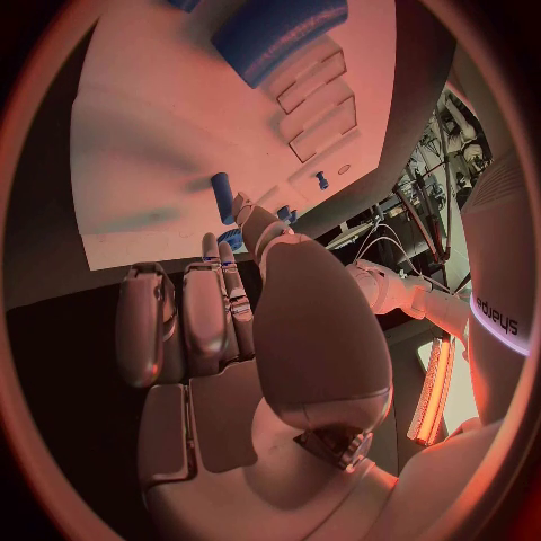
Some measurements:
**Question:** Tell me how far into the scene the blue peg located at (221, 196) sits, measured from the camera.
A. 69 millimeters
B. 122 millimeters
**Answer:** B. 122 millimeters

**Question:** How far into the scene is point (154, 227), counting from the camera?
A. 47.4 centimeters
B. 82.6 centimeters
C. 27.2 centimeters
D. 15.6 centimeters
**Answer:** D. 15.6 centimeters

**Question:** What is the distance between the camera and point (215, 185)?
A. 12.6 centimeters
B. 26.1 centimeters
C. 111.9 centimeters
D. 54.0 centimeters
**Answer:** A. 12.6 centimeters

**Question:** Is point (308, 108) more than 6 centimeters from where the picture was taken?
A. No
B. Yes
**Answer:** B. Yes

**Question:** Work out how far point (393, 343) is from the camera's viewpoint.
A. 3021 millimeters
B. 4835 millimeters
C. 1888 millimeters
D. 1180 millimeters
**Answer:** C. 1888 millimeters

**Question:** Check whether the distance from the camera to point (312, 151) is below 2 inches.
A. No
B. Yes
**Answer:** A. No

